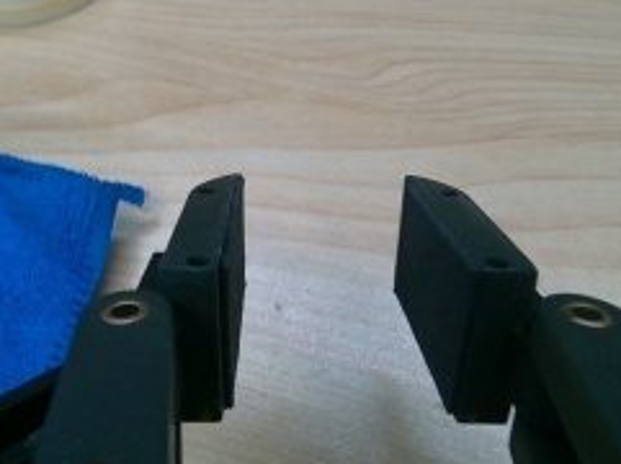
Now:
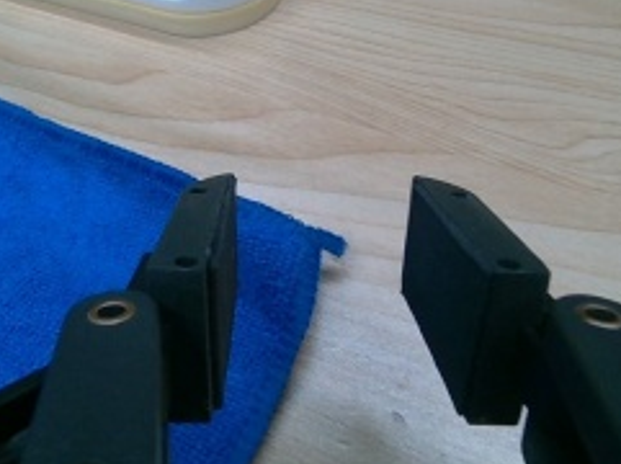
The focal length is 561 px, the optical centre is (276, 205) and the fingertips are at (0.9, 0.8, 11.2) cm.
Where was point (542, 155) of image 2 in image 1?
[348, 87]
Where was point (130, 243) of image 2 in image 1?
out of view
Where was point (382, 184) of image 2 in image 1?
[195, 136]
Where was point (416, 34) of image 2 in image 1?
out of view
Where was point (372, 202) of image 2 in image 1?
[185, 154]
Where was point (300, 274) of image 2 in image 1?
[96, 226]
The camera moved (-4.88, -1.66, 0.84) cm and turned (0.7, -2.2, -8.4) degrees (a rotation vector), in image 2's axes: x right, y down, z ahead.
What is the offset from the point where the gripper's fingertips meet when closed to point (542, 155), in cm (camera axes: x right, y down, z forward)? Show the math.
Same point in image 1: (348, 87)
Lens distortion: small
Without the rotation = (348, 87) rotated by (-0.7, 2.2, 8.4) degrees = (386, 107)
Disparity in x = 386 - 542 = -156 px
Pixels from centre = 386 - 276 = 110 px
Depth = (focal length * move right - pixels from centre * move ahead) / disparity = (561 * (-4.88) - 110 * 0.84) / (-156) = (-2737.68 - 92.4) / (-156) = -2830.08 / (-156) = 18.1 cm
Right of the camera = (x - centre x) * depth / focal length = (542 - 276) * 18.1 / 561 = 8.6 cm
Down from the camera = (y - centre y) * depth / focal length = (155 - 205) * 18.1 / 561 = -1.6 cm
Offset = (right, down, depth) - fingertips = (8.6, -1.6, 18.1) - (0.9, 0.8, 11.2) = (7.7, -2.4, 6.9) cm
Between the fingers? no
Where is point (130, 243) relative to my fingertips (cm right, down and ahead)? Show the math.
Same point in image 1: out of view, so can't triangulate
Depth: about 16.0 cm
Right of the camera = (x - centre x) * depth / focal length = (130 - 276) * 16.0 / 561 = -4.2 cm
Down from the camera = (y - centre y) * depth / focal length = (243 - 205) * 16.0 / 561 = 1.1 cm
Offset = (right, down, depth) - fingertips = (-4.2, 1.1, 16.0) - (0.9, 0.8, 11.2) = (-5.1, 0.3, 4.8) cm
Between the fingers? no
